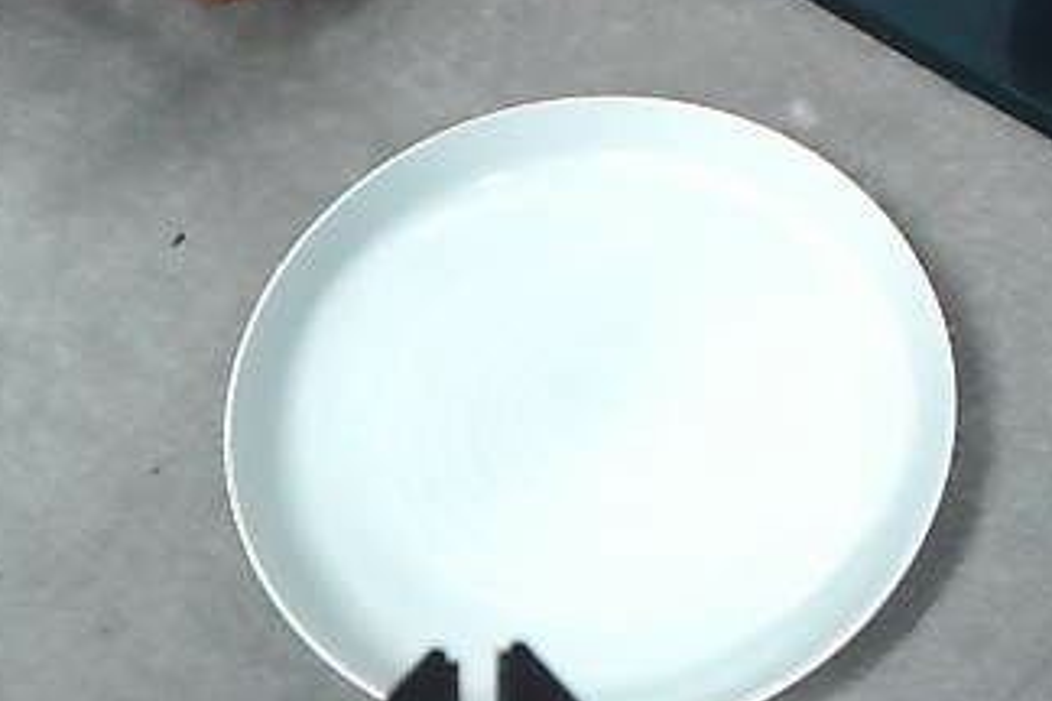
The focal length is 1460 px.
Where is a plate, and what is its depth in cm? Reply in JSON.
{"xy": [592, 387], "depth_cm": 38.8}
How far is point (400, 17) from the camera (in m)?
0.472
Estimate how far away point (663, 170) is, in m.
0.414
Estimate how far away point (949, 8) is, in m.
0.426
